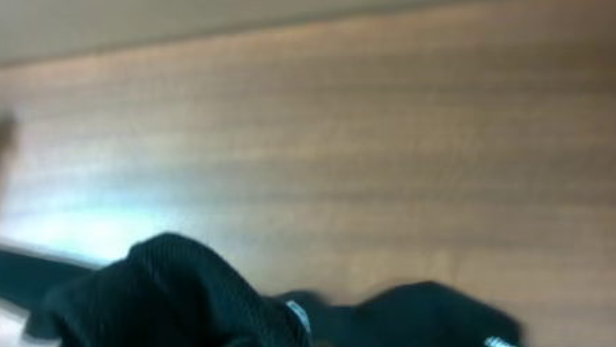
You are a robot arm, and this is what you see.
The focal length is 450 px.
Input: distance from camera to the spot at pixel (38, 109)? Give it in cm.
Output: 62.2
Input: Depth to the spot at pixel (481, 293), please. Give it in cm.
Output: 41.0
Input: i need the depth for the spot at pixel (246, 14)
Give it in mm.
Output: 556
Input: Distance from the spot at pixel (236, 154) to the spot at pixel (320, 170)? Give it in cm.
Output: 10.2
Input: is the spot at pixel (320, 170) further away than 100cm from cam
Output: no
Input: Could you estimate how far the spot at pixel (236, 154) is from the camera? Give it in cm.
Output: 52.2
